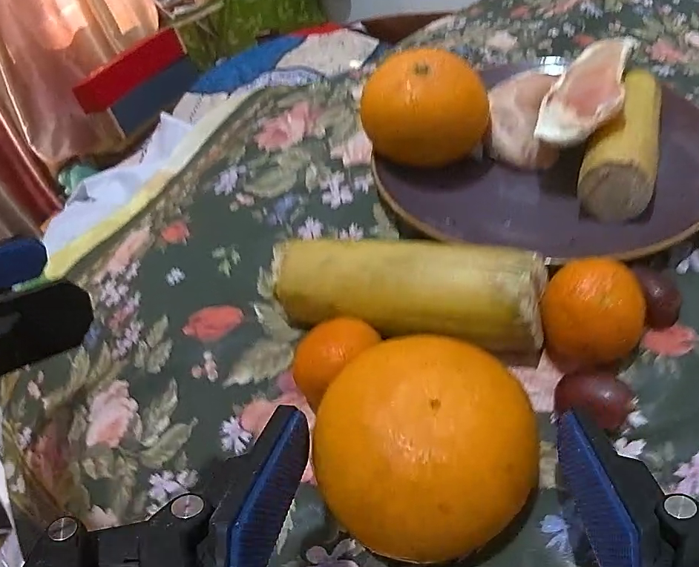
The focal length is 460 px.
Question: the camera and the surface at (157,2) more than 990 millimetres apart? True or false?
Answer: True.

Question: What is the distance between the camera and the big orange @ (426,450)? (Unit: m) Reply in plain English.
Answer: The big orange @ (426,450) has a depth from the camera of 0.098 metres.

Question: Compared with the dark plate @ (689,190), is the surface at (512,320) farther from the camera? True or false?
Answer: False.

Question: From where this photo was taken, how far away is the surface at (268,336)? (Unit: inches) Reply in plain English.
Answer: In camera coordinates, the surface at (268,336) has a depth of 7.7 inches.

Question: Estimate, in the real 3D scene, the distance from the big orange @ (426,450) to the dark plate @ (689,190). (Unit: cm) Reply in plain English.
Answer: The dark plate @ (689,190) lies at a distance from the big orange @ (426,450) of about 17.9 centimetres.

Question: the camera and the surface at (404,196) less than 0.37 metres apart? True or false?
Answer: True.

